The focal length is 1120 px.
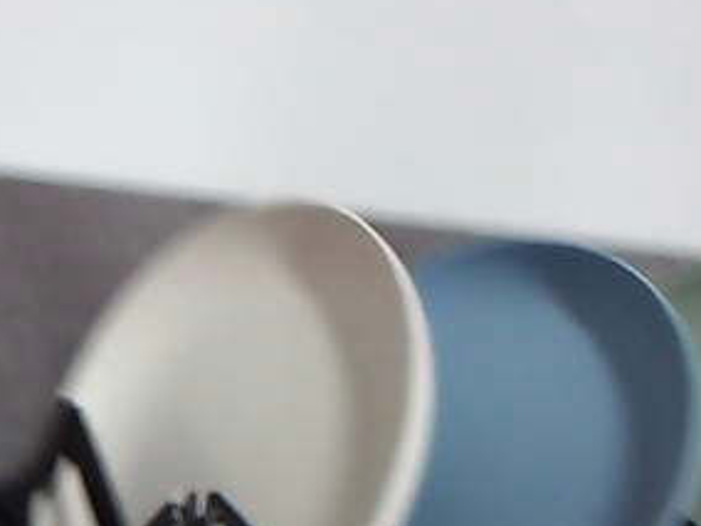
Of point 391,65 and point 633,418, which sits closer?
point 633,418

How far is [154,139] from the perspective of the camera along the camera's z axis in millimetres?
834

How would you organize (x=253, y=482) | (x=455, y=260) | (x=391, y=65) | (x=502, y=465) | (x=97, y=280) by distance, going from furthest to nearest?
(x=391, y=65), (x=97, y=280), (x=455, y=260), (x=502, y=465), (x=253, y=482)

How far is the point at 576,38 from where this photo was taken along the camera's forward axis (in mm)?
943

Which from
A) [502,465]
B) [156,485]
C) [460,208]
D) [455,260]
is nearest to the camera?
[156,485]

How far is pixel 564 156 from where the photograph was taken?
3.323 feet

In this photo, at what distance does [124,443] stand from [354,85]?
47.4 cm

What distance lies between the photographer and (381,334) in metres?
0.404

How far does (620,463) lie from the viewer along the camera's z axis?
18.21 inches

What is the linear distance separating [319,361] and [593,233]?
690mm

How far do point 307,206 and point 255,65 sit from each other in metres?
0.415

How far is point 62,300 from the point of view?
0.665 meters

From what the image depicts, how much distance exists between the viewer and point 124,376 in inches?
18.98

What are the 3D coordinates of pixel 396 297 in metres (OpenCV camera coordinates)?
(0.016, 0.012, 0.396)

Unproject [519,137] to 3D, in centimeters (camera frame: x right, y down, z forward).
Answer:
(14.0, -10.6, 97.9)

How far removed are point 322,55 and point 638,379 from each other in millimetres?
452

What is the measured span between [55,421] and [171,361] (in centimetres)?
5.6

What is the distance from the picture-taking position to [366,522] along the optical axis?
14.29 inches

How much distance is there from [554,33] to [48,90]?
407 mm

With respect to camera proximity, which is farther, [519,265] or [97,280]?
[97,280]

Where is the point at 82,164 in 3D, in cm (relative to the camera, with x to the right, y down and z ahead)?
(-19.9, -7.4, 82.0)

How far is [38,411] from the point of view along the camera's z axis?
56.1 cm

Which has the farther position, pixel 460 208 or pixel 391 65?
pixel 460 208
